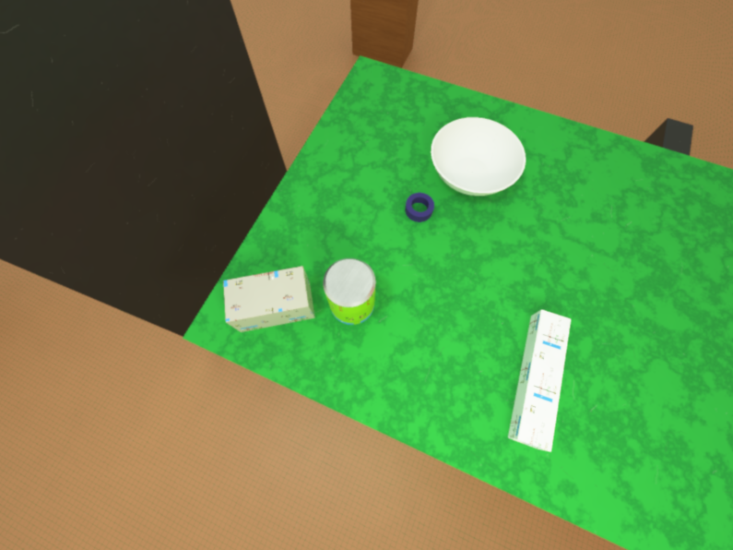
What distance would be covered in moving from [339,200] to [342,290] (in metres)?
0.24

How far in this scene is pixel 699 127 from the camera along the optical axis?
5.838 feet

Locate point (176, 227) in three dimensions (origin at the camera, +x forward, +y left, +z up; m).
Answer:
(0.965, 0.515, 0.129)

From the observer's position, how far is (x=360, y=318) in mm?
558

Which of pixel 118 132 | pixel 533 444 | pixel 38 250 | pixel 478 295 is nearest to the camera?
pixel 533 444

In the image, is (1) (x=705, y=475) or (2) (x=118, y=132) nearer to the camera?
(1) (x=705, y=475)

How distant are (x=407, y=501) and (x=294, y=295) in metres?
1.02

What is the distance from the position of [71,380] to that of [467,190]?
1579mm

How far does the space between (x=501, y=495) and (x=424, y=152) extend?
3.782 ft

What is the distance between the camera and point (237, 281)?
1.779ft

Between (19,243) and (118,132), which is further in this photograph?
(118,132)

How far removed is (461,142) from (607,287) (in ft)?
1.22

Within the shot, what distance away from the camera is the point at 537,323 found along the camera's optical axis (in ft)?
1.81

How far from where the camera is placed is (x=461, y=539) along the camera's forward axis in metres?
1.16

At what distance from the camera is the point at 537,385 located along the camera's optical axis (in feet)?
1.69

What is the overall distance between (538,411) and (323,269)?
1.296ft

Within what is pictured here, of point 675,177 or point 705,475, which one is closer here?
point 705,475

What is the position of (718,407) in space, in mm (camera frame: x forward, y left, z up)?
(539, -532, -199)

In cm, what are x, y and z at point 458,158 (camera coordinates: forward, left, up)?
(70.4, -18.3, 23.1)

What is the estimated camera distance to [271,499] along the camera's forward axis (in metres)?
1.20

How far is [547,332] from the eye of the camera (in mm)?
542

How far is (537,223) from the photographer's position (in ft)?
2.15

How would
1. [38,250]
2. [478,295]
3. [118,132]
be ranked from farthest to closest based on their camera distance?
[118,132]
[38,250]
[478,295]
